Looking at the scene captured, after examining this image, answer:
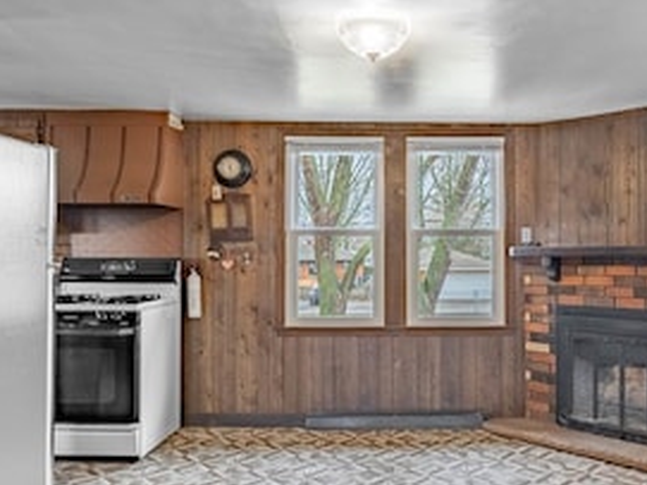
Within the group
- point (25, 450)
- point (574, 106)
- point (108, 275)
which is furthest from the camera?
point (108, 275)

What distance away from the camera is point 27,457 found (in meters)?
3.52

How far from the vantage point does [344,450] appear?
4707 mm

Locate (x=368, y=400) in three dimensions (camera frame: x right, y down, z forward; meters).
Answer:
(0.36, 1.17, 5.30)

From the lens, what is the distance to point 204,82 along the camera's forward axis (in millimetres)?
4209

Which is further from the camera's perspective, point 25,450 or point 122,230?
point 122,230

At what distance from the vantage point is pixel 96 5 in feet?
9.65

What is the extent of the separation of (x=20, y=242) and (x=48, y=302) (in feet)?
1.26

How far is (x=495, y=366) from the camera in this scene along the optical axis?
521 centimetres

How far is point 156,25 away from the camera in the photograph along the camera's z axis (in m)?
3.17

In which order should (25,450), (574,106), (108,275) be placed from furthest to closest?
1. (108,275)
2. (574,106)
3. (25,450)

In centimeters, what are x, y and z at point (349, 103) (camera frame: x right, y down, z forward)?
(19, -89, 467)

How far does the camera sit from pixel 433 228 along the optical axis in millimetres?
5298

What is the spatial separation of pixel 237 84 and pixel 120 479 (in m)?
2.36

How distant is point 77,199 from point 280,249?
1.41 metres

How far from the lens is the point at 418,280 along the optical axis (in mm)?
5325

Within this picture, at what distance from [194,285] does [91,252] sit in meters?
0.77

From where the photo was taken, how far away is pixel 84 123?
202 inches

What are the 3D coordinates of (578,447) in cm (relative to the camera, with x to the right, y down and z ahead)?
(164, 131, 438)

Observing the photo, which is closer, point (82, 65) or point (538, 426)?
point (82, 65)

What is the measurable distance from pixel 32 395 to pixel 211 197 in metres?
2.20

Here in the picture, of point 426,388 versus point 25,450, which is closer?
point 25,450

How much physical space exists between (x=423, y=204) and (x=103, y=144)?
2.27 meters
